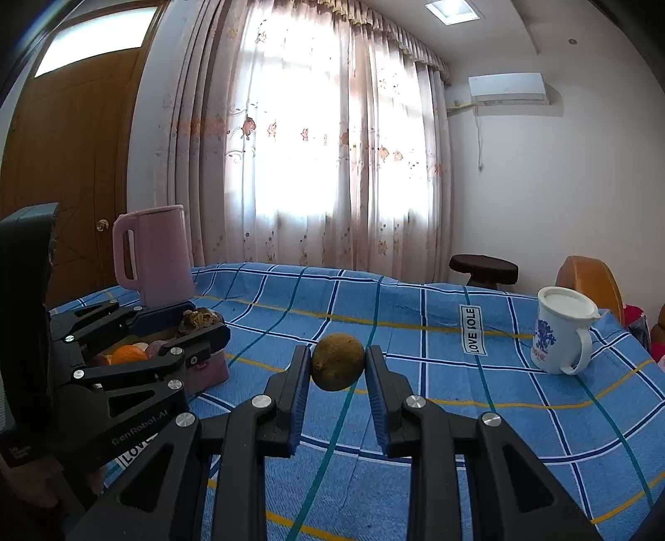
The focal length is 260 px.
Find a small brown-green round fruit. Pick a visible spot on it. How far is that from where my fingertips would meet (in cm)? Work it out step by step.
Where the fingertips would meet: pixel (337, 356), depth ≈ 12.9 cm
Small brown-green round fruit: pixel (338, 359), depth ≈ 10.9 cm
Forward = object depth - fingertip depth = 10.9 - 12.9 = -2.0 cm
Right of the fingertips ≈ 0.0 cm
Down from the fingertips ≈ -0.4 cm
Total distance = √(forward² + right² + down²) = √((-2.0)² + 0.0² + (-0.4)²) = 2.0 cm
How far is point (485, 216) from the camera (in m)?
2.077
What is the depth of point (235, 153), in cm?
104.0
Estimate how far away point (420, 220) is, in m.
2.019
